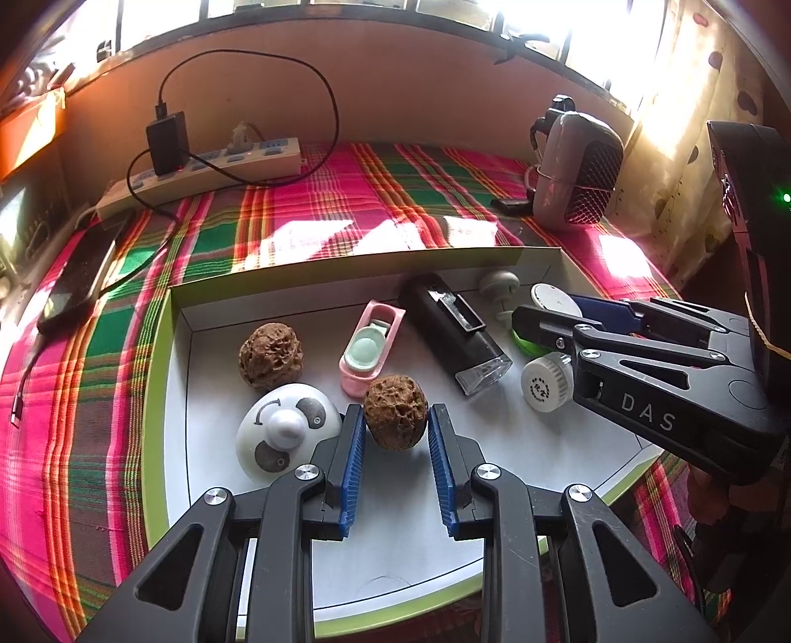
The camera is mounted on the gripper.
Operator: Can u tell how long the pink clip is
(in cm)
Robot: 4.5 cm.
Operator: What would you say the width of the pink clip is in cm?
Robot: 1.7 cm.
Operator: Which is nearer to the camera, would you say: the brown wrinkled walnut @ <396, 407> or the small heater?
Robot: The brown wrinkled walnut.
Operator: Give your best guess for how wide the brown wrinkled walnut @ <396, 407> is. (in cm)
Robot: 2.4 cm.
